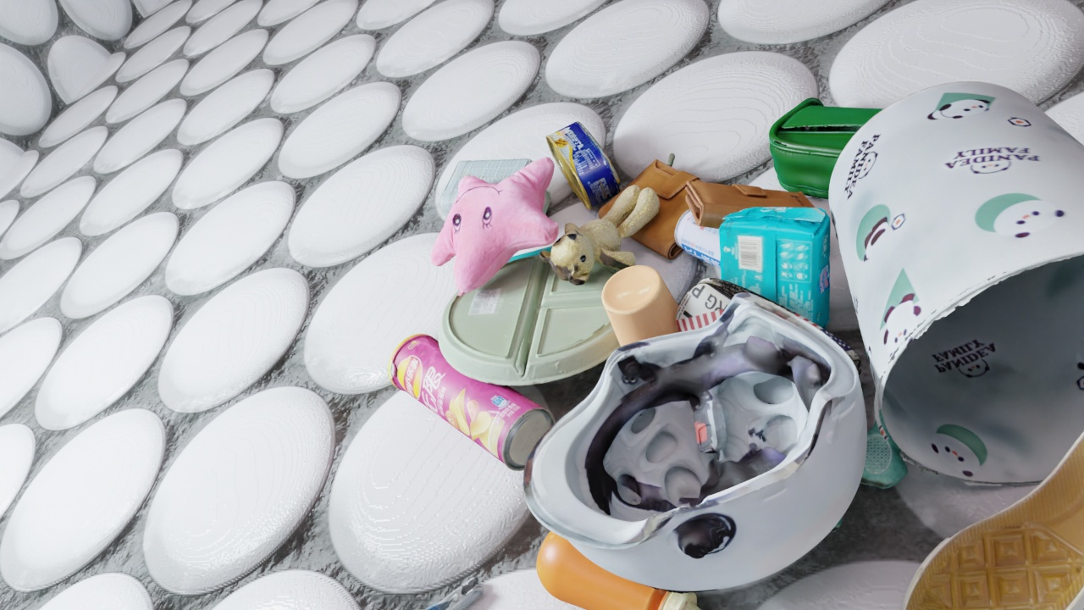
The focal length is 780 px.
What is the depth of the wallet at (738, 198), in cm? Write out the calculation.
Edge pixels: (686, 193), (813, 206)
True size across the line of sight ≈ 13.4 cm
Apparent size = √((813 − 686)² + (206 − 193)²) = 128 px
Distance = focal length × true size / apparent size = 780 × 13.4 / 128 = 81.7 cm
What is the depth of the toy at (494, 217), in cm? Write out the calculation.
Edge pixels: (430, 257), (549, 184)
True size across the line of sight ≈ 16.0 cm
Apparent size = √((549 − 430)² + (257 − 184)²) = 140 px
Distance = focal length × true size / apparent size = 780 × 16.0 / 140 = 89.1 cm
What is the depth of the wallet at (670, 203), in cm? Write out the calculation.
Edge pixels: (603, 206), (681, 253)
True size across the line of sight ≈ 10.9 cm
Apparent size = √((681 − 603)² + (253 − 206)²) = 91 px
Distance = focal length × true size / apparent size = 780 × 10.9 / 91 = 93.4 cm
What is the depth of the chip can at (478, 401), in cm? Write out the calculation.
Edge pixels: (396, 348), (539, 443)
True size across the line of sight ≈ 18.4 cm
Apparent size = √((539 − 396)² + (443 − 348)²) = 172 px
Distance = focal length × true size / apparent size = 780 × 18.4 / 172 = 83.4 cm
